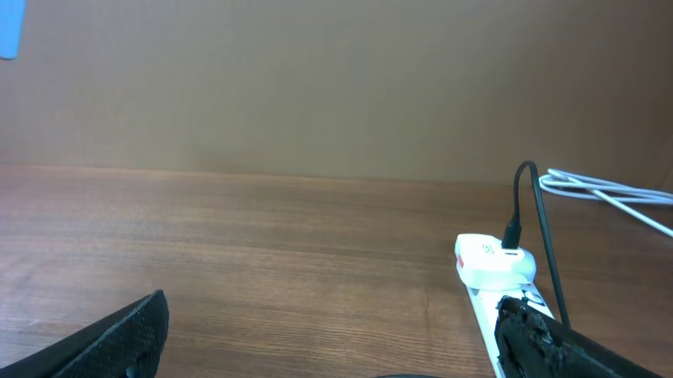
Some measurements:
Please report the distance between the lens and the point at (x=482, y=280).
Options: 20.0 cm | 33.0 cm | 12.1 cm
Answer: 33.0 cm
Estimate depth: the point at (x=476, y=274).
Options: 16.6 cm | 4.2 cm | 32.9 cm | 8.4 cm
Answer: 32.9 cm
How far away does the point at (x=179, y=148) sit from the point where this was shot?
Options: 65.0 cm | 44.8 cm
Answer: 65.0 cm
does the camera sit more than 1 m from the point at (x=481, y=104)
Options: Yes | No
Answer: No
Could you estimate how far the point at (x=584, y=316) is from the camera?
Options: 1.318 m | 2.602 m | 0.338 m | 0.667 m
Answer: 0.338 m
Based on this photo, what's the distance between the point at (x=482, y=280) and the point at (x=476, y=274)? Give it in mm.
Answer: 8 mm
